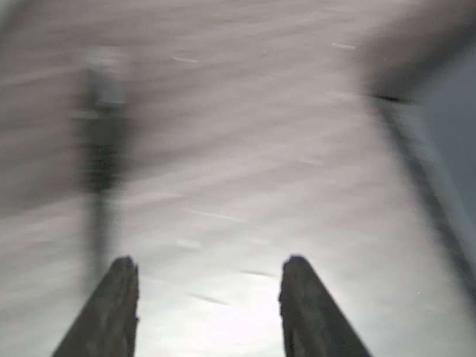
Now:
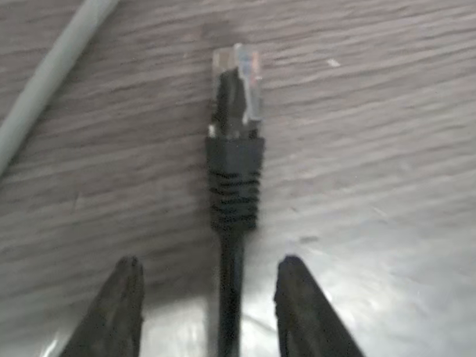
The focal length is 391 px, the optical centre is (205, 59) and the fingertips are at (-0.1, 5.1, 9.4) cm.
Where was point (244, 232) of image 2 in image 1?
[119, 195]
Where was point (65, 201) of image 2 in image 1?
out of view
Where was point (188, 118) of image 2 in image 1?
[72, 108]
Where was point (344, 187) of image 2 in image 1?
[199, 156]
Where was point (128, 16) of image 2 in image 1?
[18, 29]
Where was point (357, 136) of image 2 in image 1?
[207, 116]
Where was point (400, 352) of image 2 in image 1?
[251, 285]
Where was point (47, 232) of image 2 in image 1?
out of view
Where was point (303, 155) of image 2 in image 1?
[165, 132]
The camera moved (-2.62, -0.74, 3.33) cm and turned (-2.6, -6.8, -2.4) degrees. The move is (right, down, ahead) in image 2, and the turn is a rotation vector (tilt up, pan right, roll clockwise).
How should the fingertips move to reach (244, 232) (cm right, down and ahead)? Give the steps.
In image 1: (119, 195)
Lens distortion: small
Corrected for the turn = (119, 195) rotated by (2.6, 6.8, 2.4) degrees = (162, 170)
Disparity in x = 162 − 244 = -82 px
Pixels from centre = 162 − 205 = -43 px
Depth = (focal length × move right − pixels from centre × move ahead) ÷ disparity = (391 × (-2.62) − (-43) × 3.33) ÷ (-82) = (-1024.42 − (-143.19)) ÷ (-82) = -881.23 ÷ (-82) = 10.7 cm
Right of the camera ≈ 1.1 cm
Down from the camera ≈ 4.4 cm
From the fingertips = (right, down, depth) − fingertips = (1.1, 4.4, 10.7) − (-0.1, 5.1, 9.4) = (1.2, -0.7, 1.3) cm
Between the fingers? maybe
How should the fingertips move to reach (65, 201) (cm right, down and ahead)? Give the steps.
In image 1: out of view, so can't triangulate
Depth by eye ≈ 10.2 cm
Right of the camera ≈ -3.7 cm
Down from the camera ≈ 3.5 cm
From the fingertips = (right, down, depth) − fingertips = (-3.7, 3.5, 10.2) − (-0.1, 5.1, 9.4) = (-3.6, -1.6, 0.8) cm
Between the fingers? maybe
